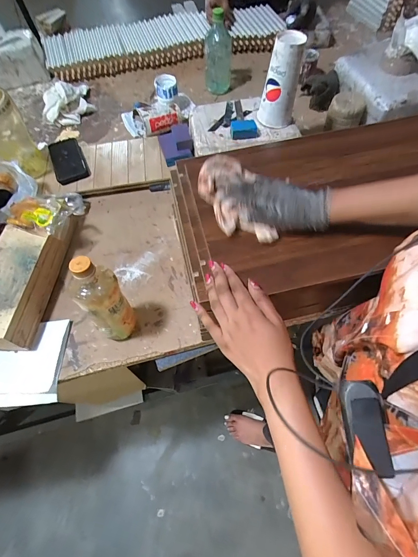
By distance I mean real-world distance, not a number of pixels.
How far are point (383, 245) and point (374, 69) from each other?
0.650 m

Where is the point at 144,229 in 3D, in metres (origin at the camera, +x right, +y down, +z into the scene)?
(-0.161, -0.123, 0.713)

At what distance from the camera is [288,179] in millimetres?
504

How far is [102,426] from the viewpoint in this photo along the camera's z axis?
125.1 centimetres

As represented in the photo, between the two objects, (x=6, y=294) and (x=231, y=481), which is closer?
(x=6, y=294)

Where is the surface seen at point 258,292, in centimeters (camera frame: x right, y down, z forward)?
(6.6, 1.8, 37.9)

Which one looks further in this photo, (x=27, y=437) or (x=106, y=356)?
(x=27, y=437)

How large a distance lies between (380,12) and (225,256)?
1.576 m

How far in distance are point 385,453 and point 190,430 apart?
1.221m

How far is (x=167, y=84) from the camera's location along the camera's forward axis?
911 millimetres

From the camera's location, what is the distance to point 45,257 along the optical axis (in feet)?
1.962

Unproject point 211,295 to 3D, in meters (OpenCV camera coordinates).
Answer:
(0.004, 0.023, 0.394)

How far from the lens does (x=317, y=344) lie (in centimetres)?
63.1

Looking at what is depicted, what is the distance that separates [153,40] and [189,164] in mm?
833

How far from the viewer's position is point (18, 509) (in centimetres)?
114.4

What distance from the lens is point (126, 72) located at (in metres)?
1.073

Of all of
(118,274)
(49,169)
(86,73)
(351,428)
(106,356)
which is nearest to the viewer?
(351,428)

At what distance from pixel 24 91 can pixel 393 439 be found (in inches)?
55.58

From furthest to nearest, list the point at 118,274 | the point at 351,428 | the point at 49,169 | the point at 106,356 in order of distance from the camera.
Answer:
1. the point at 49,169
2. the point at 118,274
3. the point at 106,356
4. the point at 351,428

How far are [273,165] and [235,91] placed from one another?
59.7 centimetres

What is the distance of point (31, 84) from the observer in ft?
3.458

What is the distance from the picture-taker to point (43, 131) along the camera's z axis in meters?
0.939

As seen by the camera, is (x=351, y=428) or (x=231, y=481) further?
(x=231, y=481)
